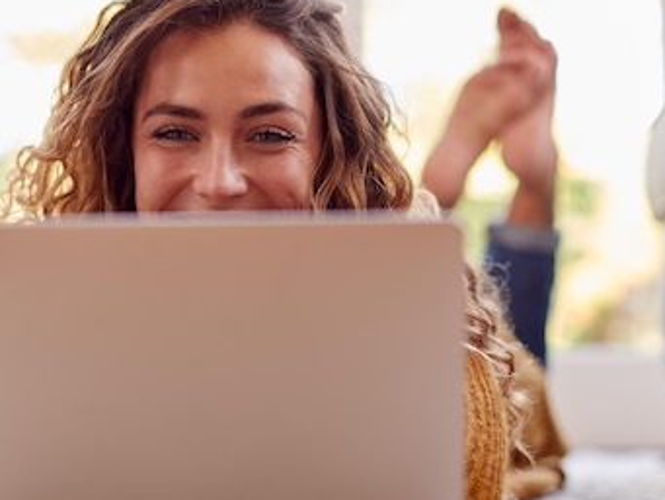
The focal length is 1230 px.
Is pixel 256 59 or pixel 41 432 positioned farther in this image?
pixel 256 59

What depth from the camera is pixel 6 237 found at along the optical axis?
625 millimetres

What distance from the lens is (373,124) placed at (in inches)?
49.0

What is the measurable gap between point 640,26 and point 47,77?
1.20 meters

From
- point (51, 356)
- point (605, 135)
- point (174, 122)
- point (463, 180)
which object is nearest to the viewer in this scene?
point (51, 356)

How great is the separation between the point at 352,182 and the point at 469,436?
0.37m

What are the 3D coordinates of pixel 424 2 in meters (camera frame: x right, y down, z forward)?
(0.18, -0.49, 2.46)

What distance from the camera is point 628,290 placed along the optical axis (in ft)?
8.13

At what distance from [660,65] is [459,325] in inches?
78.2

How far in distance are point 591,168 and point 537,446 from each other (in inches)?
41.8

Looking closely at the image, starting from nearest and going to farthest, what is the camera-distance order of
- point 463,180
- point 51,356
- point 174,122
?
point 51,356 → point 174,122 → point 463,180

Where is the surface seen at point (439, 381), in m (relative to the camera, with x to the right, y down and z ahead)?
(0.06, 0.07, 0.65)

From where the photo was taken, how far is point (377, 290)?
630 mm

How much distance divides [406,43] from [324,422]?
1.89 m

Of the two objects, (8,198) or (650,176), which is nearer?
(8,198)

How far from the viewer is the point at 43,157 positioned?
1.21 meters

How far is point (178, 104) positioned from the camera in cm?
110

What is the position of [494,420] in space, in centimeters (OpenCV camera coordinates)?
(12, 13, 93)

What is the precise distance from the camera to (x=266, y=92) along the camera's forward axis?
110cm

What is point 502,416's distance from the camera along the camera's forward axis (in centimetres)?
94

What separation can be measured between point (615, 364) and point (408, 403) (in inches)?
72.4

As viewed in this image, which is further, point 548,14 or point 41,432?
point 548,14

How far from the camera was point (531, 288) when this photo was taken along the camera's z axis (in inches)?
65.2
